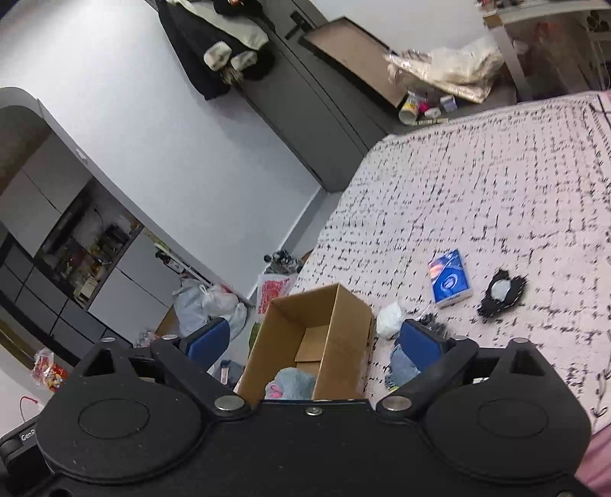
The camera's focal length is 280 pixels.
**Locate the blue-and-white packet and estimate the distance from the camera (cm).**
<451, 281>, 33.9 cm

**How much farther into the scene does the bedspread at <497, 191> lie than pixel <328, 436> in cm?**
34.5 cm

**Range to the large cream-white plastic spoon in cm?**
No large cream-white plastic spoon in view, so I can't say.

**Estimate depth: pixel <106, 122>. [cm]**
100.8 cm

